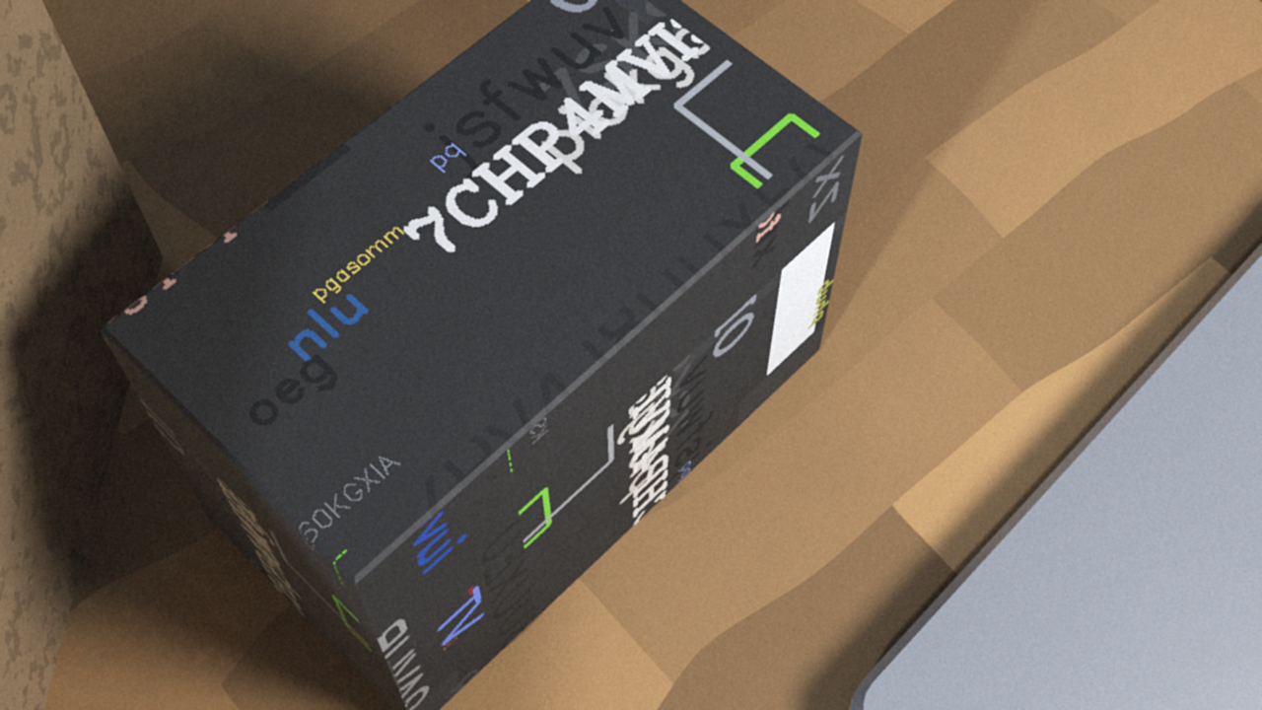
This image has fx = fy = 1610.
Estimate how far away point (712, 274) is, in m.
0.278
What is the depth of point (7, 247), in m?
0.288
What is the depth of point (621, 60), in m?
0.296
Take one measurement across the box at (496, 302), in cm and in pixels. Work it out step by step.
Real span ≈ 13.9 cm
Edges: (238, 548), (756, 57)
Apparent span = √((756 − 238)² + (548 − 57)²) = 714 px
